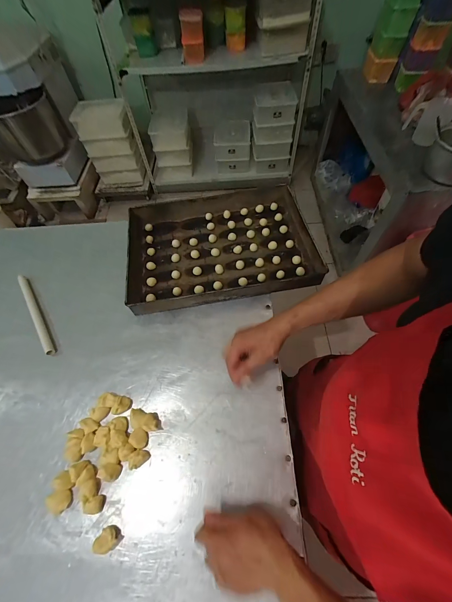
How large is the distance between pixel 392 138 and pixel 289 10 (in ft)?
3.06

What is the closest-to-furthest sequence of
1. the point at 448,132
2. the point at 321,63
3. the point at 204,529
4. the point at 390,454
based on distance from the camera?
the point at 390,454
the point at 204,529
the point at 448,132
the point at 321,63

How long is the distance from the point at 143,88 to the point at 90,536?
2.44 m

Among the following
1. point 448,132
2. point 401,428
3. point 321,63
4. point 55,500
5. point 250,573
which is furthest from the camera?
point 321,63

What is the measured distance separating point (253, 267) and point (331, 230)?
1467 millimetres

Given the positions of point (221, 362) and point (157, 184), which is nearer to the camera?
point (221, 362)

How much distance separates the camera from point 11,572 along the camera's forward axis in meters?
0.42

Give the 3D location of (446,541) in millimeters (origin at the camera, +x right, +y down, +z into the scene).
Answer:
(160, 174, 183)

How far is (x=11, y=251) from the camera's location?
0.73 metres

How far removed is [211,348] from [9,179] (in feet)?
7.64

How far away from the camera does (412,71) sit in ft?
4.28

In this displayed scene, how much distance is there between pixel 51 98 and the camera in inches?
67.17

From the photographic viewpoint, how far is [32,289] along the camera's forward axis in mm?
712

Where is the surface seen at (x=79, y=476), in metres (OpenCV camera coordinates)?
(-0.268, 0.323, 0.464)

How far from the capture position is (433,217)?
1.11 metres

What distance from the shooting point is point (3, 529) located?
1.471ft

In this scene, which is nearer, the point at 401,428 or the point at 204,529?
the point at 401,428

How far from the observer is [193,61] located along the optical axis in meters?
1.56

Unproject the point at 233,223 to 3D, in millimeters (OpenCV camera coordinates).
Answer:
(23, -240, 785)

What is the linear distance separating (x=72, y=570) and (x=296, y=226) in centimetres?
87.5

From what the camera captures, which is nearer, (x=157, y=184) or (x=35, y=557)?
(x=35, y=557)

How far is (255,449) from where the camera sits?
49.4cm

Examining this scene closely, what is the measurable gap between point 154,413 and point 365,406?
15.82 inches
